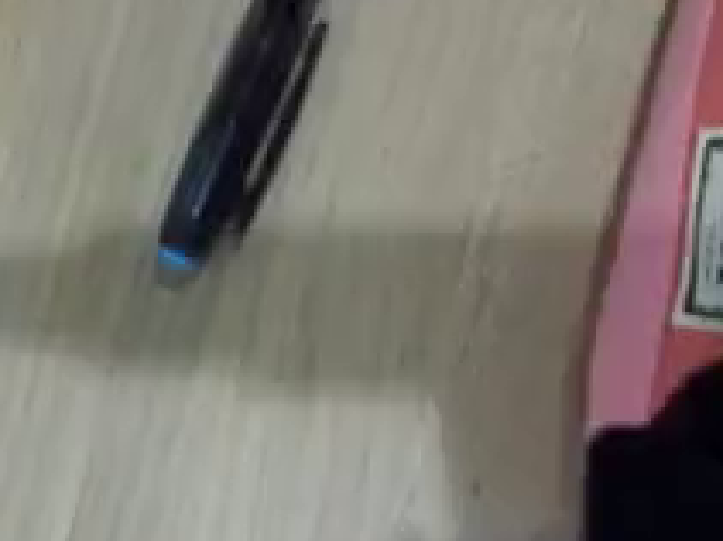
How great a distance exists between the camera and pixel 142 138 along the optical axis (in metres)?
0.261

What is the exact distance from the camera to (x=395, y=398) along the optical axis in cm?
25.3

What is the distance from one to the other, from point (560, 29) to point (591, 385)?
76 mm

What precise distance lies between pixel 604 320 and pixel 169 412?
88mm

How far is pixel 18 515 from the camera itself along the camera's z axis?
0.254 m

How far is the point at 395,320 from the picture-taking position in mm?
255

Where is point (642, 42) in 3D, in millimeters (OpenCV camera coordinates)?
(60, -48, 259)

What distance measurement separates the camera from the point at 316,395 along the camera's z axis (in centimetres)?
25.4

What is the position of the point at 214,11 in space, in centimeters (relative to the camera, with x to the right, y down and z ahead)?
(-2.9, -5.3, 26.3)

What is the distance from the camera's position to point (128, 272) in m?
0.258

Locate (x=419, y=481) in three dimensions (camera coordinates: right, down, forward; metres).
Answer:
(0.012, 0.042, 0.251)

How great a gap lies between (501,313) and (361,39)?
0.208ft

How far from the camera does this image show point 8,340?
257 mm

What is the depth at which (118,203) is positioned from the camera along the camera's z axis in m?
0.259

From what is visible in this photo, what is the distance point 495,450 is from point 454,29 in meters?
0.088

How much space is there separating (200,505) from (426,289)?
6.1 centimetres

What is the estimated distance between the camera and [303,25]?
25.8cm
